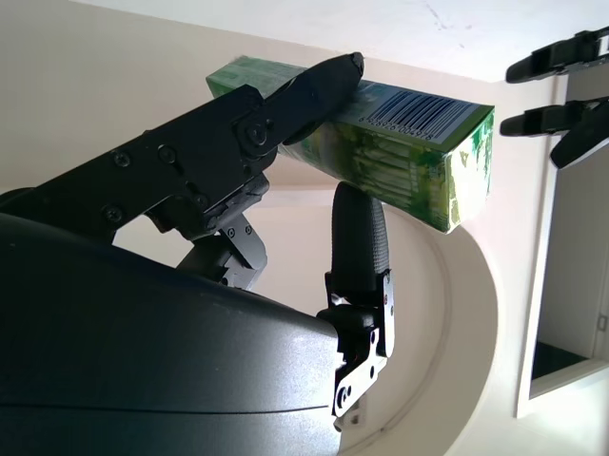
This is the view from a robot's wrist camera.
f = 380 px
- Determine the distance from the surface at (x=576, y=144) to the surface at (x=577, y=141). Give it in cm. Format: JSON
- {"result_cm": 0.3}
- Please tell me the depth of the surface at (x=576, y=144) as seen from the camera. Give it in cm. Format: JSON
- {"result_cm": 26.8}
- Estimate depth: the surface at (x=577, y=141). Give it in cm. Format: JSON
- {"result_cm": 26.8}
